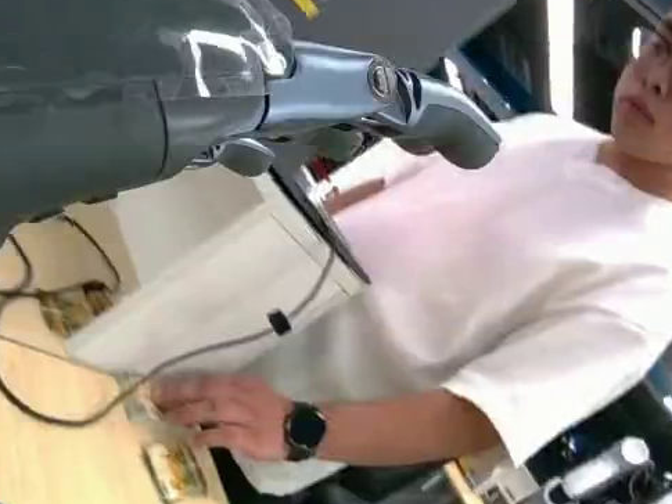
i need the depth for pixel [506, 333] The depth is 71.5 centimeters.
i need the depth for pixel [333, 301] The depth is 69.5 centimeters.
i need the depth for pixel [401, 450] The depth is 65.3 centimeters.
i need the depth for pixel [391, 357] The depth is 74.6 centimeters.
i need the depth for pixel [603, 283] The depth is 68.2 centimeters.
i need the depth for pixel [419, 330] The depth is 74.0 centimeters.
